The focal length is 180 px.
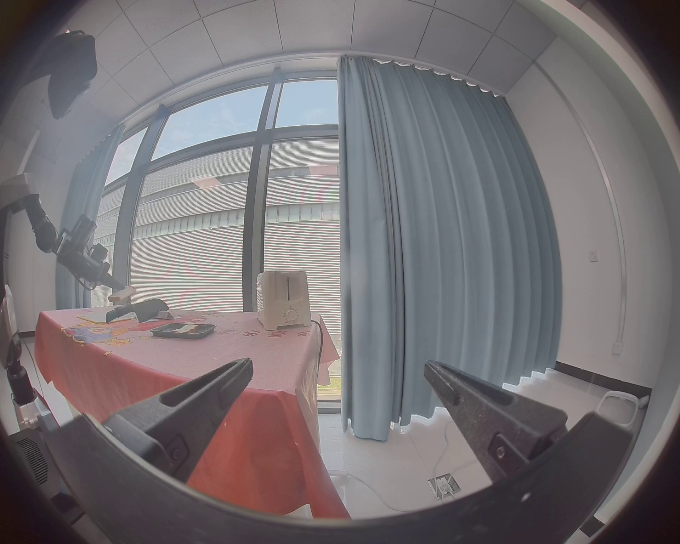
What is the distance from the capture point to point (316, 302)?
43.49 inches

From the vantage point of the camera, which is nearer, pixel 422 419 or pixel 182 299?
pixel 422 419

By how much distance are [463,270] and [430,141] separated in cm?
88.8

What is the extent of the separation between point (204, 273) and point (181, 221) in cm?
47.5

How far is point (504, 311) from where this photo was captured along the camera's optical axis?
0.981 m

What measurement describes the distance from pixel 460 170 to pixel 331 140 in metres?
0.922

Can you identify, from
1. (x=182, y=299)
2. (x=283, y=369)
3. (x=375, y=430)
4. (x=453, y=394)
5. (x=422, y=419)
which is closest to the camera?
(x=453, y=394)

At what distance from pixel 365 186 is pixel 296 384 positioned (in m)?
0.926

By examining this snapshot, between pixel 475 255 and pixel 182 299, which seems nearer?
pixel 475 255

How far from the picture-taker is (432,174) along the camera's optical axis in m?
0.999

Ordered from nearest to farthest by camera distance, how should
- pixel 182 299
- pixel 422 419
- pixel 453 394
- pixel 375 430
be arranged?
1. pixel 453 394
2. pixel 375 430
3. pixel 422 419
4. pixel 182 299

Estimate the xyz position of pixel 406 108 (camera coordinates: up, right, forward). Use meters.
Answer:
(1.185, 0.474, 1.021)

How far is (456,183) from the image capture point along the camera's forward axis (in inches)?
39.29

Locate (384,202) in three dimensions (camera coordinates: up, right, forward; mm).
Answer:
(366, 225, 917)

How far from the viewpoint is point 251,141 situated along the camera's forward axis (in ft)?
3.684

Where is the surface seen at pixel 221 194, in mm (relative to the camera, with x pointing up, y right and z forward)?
(554, -852, 1116)

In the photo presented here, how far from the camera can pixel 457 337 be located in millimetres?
972

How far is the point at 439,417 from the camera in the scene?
36.81 inches

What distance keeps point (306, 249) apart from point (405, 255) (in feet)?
1.908

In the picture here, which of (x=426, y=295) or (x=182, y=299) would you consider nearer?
(x=426, y=295)

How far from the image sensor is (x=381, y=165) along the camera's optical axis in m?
0.941

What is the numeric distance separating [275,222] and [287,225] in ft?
0.278

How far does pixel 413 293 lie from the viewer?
3.081ft
